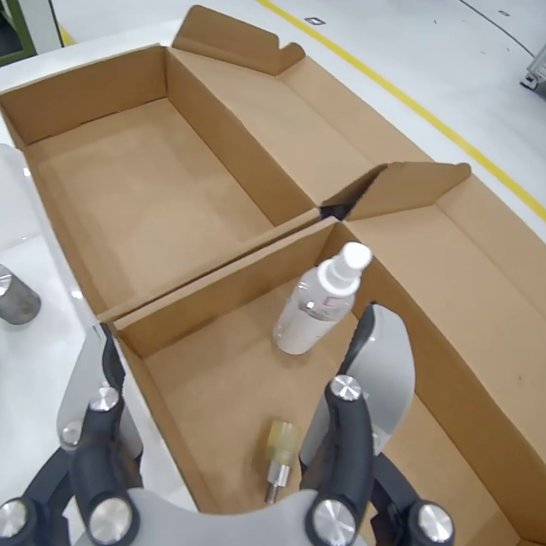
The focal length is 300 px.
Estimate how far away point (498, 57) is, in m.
2.040
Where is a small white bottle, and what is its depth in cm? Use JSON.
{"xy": [322, 298], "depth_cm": 18.4}
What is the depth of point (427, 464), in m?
0.247
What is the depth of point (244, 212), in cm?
34.3
